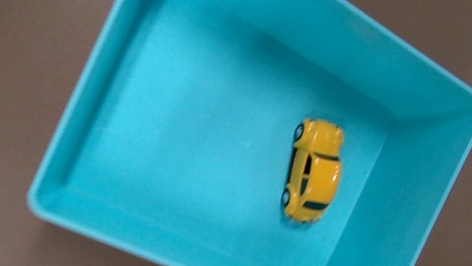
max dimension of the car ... 4.2 inches
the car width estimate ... 2.0 inches
